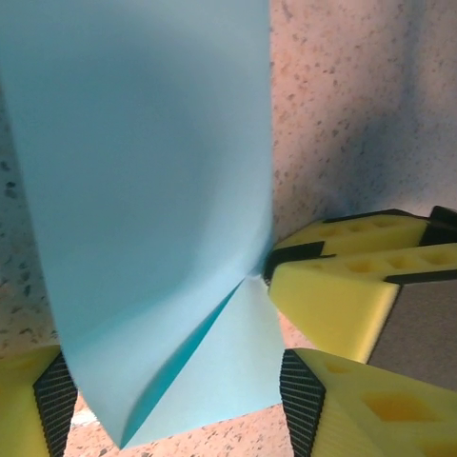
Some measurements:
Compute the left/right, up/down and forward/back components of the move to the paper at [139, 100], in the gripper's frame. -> 1.1 centimeters left, 5.9 centimeters up and 3.0 centimeters forward
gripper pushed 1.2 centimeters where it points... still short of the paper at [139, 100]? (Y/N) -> Y
